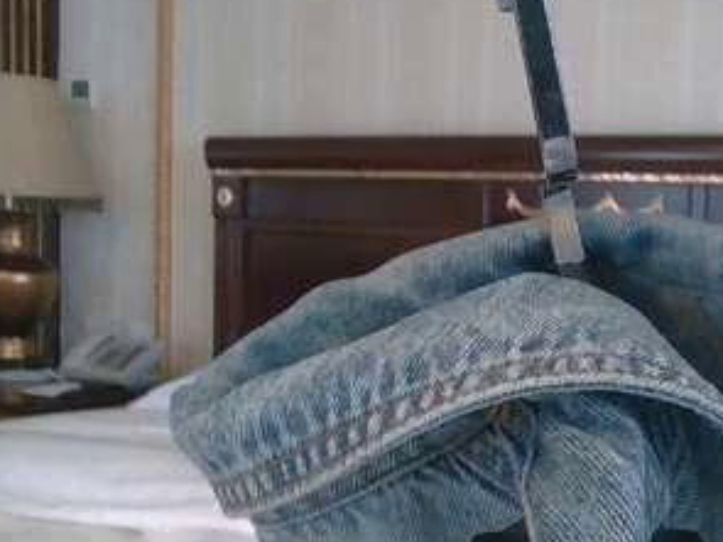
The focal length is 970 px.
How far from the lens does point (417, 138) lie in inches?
85.76

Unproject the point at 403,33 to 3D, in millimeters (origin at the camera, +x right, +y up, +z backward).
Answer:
(98, 545, -2274)

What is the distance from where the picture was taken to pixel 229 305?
8.072ft

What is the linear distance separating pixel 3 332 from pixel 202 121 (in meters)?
0.722

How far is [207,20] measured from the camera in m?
2.562

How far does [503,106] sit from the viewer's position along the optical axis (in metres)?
2.147

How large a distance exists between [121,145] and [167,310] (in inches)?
18.03

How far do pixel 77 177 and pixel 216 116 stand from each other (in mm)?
368

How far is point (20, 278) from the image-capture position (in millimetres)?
2559

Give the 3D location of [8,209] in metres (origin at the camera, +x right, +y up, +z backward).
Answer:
(-0.857, 0.145, -2.559)

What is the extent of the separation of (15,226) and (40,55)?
0.541m

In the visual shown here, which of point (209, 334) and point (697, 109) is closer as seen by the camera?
point (697, 109)

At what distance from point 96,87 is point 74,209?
0.335 metres

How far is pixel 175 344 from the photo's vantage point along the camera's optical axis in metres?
2.621

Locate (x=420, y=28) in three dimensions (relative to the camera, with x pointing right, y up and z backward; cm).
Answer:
(13.6, 55.2, -225.1)

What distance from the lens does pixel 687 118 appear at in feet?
6.381

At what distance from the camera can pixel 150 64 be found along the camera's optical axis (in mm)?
2656

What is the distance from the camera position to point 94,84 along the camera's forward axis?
275.9 centimetres

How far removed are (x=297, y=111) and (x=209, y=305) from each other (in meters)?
0.545
